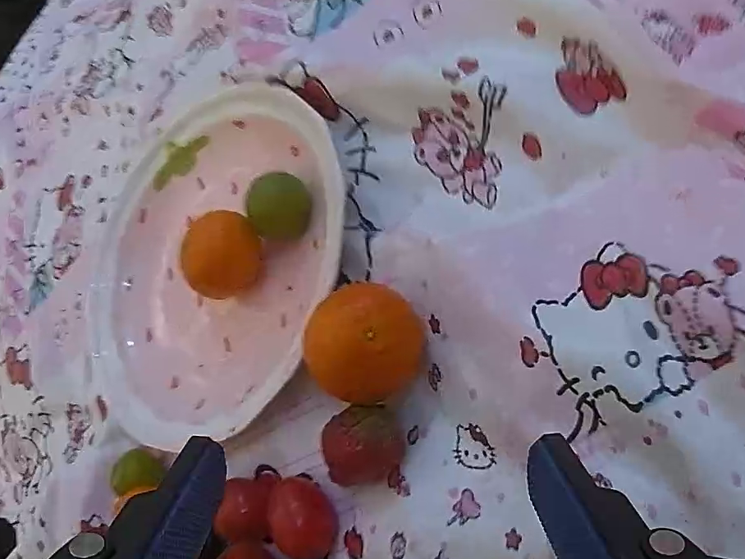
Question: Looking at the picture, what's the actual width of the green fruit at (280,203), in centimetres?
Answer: 3.2 centimetres

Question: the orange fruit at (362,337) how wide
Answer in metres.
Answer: 0.042 metres

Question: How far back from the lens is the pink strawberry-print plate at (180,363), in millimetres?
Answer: 268 millimetres

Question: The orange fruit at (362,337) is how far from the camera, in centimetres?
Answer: 16.8 centimetres

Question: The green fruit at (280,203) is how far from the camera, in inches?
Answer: 8.9 inches

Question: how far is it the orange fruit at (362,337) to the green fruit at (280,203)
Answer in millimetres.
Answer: 91 millimetres

